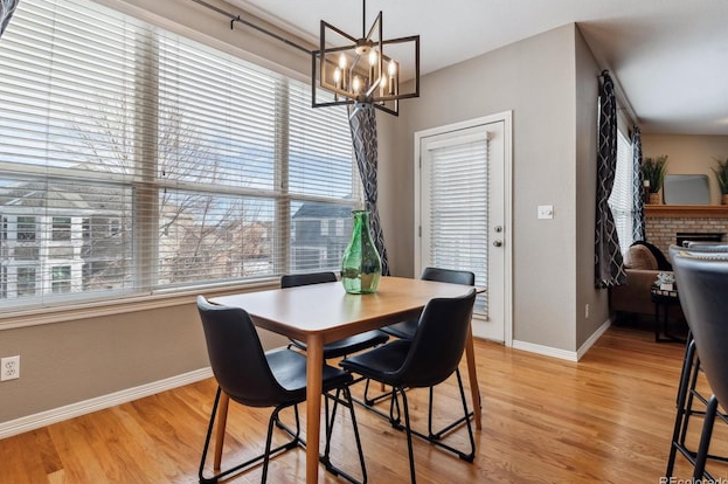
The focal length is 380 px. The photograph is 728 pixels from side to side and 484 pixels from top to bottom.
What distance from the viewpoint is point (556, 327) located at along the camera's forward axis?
10.3 ft

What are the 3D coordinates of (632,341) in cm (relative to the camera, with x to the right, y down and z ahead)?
(254, 95, 357)

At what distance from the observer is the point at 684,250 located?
1454 mm

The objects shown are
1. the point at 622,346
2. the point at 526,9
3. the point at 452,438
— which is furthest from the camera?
the point at 622,346

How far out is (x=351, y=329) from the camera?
53.2 inches

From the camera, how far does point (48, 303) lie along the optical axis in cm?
200

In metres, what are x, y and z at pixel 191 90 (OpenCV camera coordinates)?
(-1.19, -1.04, 2.57)

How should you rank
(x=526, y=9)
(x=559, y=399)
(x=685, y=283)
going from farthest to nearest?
(x=526, y=9) → (x=559, y=399) → (x=685, y=283)

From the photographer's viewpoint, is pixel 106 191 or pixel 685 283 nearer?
pixel 685 283

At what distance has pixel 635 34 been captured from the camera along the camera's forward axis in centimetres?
325

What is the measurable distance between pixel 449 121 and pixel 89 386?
3624 mm

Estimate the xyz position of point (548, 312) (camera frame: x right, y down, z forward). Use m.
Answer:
(1.56, 0.60, 3.18)

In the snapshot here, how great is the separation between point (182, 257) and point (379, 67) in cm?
179

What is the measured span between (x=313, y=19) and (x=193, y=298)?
2.34 metres

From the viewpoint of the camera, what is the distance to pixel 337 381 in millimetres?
1483

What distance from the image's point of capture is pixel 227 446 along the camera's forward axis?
1814 millimetres

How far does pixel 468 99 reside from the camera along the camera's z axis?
370cm

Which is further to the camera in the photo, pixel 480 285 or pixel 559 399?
pixel 480 285

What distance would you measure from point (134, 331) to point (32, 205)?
885mm

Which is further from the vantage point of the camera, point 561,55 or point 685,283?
point 561,55

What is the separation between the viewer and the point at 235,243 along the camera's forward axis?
2836mm

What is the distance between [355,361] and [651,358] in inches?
112

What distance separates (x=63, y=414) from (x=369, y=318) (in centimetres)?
189
